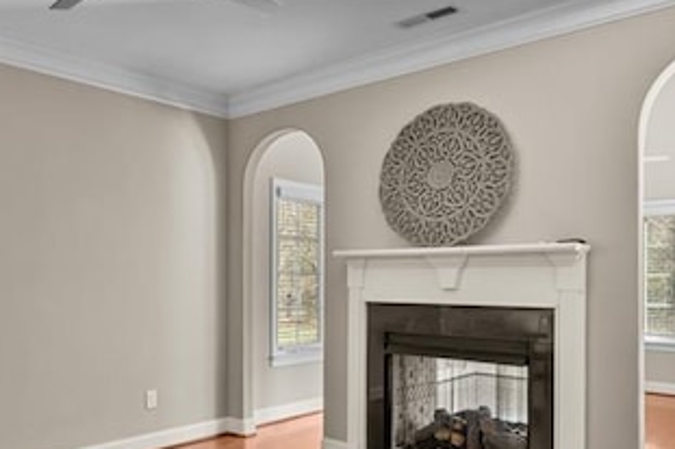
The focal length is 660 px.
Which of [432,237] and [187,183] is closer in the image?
[432,237]

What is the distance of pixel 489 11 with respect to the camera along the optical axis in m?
3.85

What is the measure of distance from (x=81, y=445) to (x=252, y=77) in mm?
2889

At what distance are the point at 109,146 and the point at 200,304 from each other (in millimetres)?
1404

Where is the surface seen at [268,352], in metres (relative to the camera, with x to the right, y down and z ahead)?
(-0.60, 1.10, 5.49)

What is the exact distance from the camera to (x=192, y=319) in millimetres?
5038

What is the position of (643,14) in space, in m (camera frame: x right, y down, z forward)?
(1.52, -1.04, 3.50)

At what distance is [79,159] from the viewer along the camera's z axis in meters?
4.39

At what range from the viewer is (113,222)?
4.55m

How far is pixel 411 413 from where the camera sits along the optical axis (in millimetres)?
4269

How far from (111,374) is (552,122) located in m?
3.28

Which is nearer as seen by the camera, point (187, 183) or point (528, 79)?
point (528, 79)

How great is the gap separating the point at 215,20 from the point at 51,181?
4.95 feet

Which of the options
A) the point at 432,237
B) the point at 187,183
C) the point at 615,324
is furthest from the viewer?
the point at 187,183

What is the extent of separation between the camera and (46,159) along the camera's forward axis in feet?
13.8

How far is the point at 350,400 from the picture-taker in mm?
4365

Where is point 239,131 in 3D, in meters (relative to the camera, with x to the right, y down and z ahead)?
(-0.81, -0.75, 5.38)

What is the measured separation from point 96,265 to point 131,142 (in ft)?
3.09

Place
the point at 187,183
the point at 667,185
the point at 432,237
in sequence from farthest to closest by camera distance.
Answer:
the point at 667,185
the point at 187,183
the point at 432,237

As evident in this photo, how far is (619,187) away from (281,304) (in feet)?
9.97

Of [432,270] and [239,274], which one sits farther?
[239,274]

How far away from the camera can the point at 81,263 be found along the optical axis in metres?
4.34

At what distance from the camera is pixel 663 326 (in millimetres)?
7452
